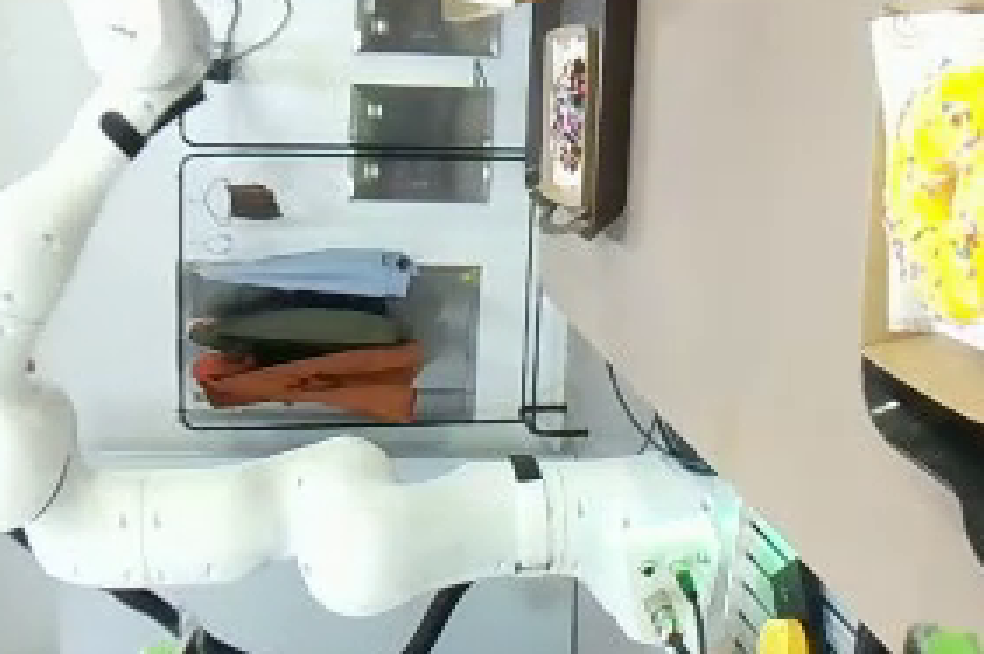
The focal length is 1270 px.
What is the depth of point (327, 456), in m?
1.147
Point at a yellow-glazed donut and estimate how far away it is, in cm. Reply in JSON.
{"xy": [968, 145], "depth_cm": 41.8}
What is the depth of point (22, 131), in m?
4.118
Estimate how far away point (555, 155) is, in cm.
108.9
